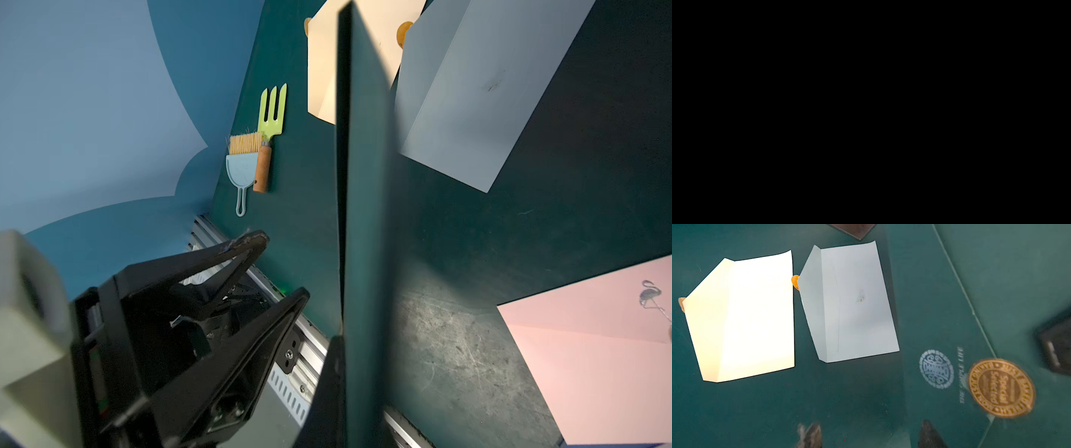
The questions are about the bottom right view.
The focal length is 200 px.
<question>What's the vertical misalignment between the gripper heading and the dark green envelope at (1023, 238), seen in the wrist cam?</question>
<answer>In the tool frame, the up-or-down offset from the tool line to the dark green envelope at (1023, 238) is 2.9 inches up.</answer>
<question>My fingers vs the dark green envelope at (1023, 238): how far apart, left to right?</question>
<answer>The horizontal offset in the image from the tool tip to the dark green envelope at (1023, 238) is 2.5 inches right.</answer>
<question>Distance the end effector must still advance to draw even with the dark green envelope at (1023, 238)?</question>
<answer>The approach-axis offset between the TCP and the dark green envelope at (1023, 238) is 1.0 inches.</answer>
